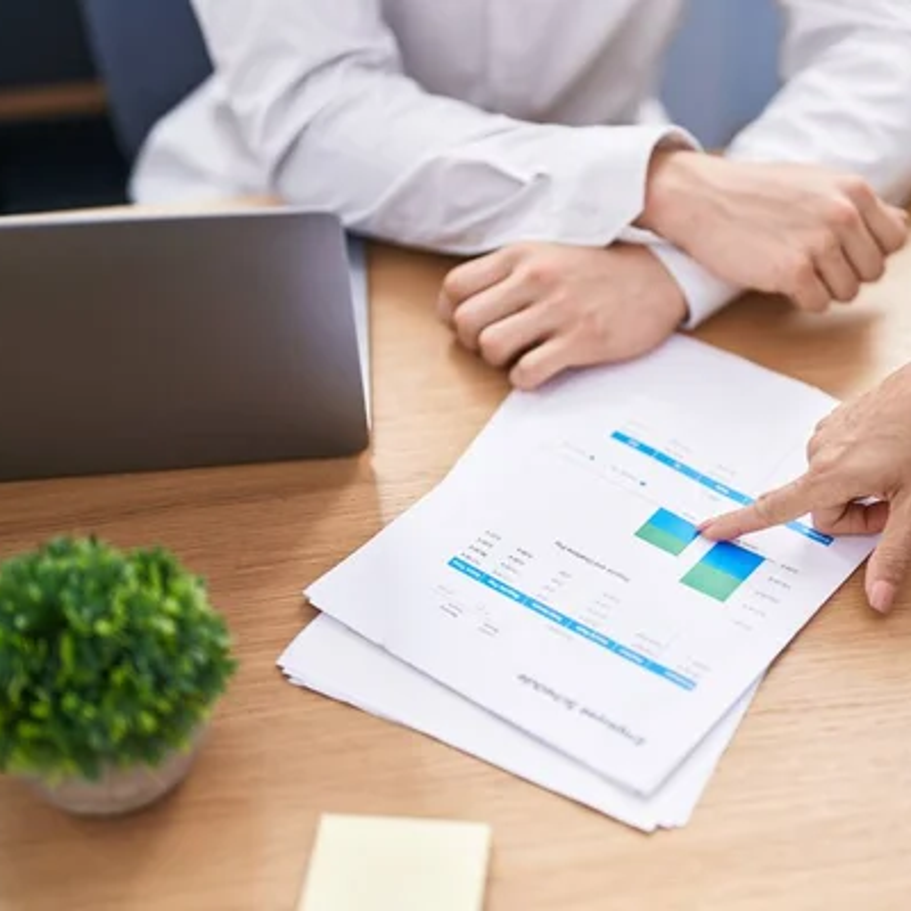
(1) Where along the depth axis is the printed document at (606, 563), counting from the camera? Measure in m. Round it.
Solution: That's 1.15m.
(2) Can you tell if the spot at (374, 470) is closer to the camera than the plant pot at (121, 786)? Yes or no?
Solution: No
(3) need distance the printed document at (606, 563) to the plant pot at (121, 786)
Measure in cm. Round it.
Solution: Best guess: 30cm.
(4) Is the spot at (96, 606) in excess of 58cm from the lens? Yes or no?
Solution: Yes
